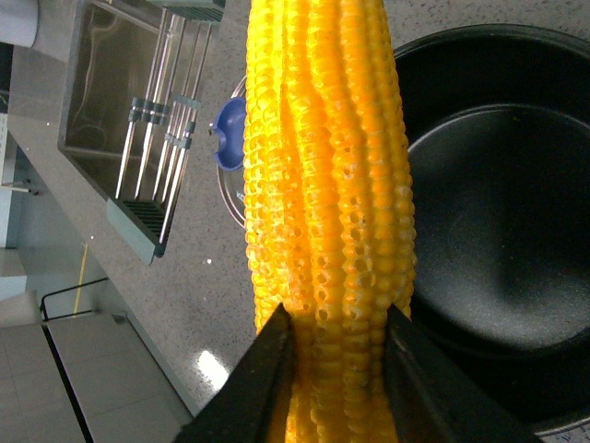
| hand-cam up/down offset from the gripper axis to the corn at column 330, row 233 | 24 mm up |
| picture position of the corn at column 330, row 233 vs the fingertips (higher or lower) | higher |
